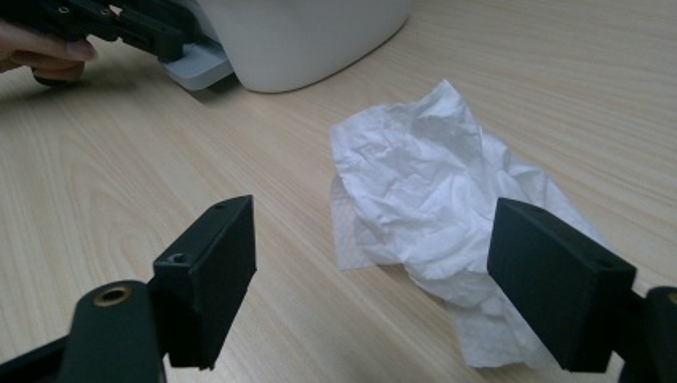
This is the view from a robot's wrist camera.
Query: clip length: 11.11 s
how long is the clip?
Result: 11.11 s
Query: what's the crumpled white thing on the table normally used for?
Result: wiping or cleaning things up
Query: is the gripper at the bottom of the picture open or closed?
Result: it's open, with a wide gap between the two dark jaws.
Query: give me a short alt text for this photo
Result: crumpled white tissue on a wood-grain table
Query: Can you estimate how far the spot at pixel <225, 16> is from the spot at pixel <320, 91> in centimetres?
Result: 7.7cm.
